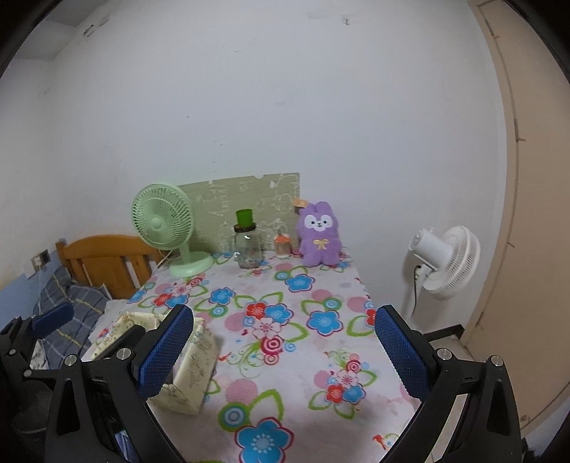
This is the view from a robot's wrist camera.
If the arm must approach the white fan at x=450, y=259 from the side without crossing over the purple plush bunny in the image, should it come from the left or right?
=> right
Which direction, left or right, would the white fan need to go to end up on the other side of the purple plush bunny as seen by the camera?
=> left
